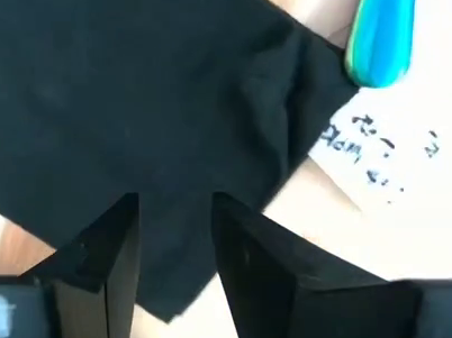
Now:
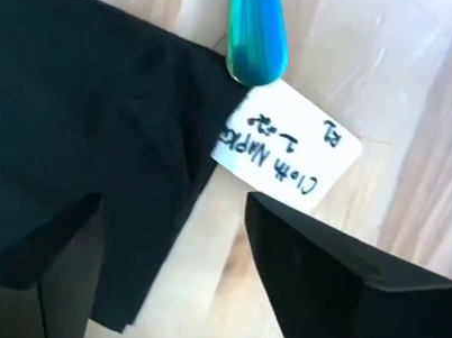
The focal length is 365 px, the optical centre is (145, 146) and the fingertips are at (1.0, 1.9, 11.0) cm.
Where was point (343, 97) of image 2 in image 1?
[451, 109]
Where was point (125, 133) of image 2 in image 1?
[224, 112]
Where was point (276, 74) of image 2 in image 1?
[391, 79]
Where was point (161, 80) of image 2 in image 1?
[275, 63]
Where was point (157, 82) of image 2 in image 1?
[271, 65]
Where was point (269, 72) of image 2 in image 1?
[385, 76]
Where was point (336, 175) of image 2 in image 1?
[424, 189]
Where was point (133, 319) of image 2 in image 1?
[183, 308]
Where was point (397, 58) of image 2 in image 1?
out of view
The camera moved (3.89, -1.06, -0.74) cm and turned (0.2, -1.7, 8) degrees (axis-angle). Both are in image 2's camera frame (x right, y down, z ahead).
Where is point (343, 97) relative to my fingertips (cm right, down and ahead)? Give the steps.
Same point in image 1: (451, 109)
Lens distortion: small
With the camera's turn undone = (451, 109) rotated by (-0.2, 1.7, -8) degrees = (461, 65)
Disparity in x = 461 - 343 = 118 px
Pixels from centre = 461 - 145 = 316 px
Depth = (focal length × move right - pixels from centre × move ahead) / disparity = (365 × 3.89 - 316 × (-0.74)) / 118 = (1419.85 - (-233.84)) / 118 = 1653.69 / 118 = 14.0 cm
Right of the camera = (x - centre x) × depth / focal length = (343 - 145) × 14.0 / 365 = 7.6 cm
Down from the camera = (y - centre y) × depth / focal length = (97 - 146) × 14.0 / 365 = -1.9 cm
From the fingertips = (right, down, depth) - fingertips = (7.6, -1.9, 14.0) - (1.0, 1.9, 11.0) = (6.6, -3.8, 3.0) cm
If I closed now, would that point be between the fingertips? no
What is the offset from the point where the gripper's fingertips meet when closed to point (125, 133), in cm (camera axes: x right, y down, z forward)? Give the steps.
Same point in image 1: (224, 112)
Lens distortion: small
With the camera's turn undone = (224, 112) rotated by (-0.2, 1.7, -8) degrees = (230, 102)
Disparity in x = 230 - 125 = 105 px
Pixels from centre = 230 - 145 = 85 px
Depth = (focal length × move right - pixels from centre × move ahead) / disparity = (365 × 3.89 - 85 × (-0.74)) / 105 = (1419.85 - (-62.9)) / 105 = 1482.75 / 105 = 14.1 cm
Right of the camera = (x - centre x) × depth / focal length = (125 - 145) × 14.1 / 365 = -0.8 cm
Down from the camera = (y - centre y) × depth / focal length = (133 - 146) × 14.1 / 365 = -0.5 cm
From the fingertips = (right, down, depth) - fingertips = (-0.8, -0.5, 14.1) - (1.0, 1.9, 11.0) = (-1.8, -2.4, 3.1) cm
If I closed now, would that point be between the fingertips? no
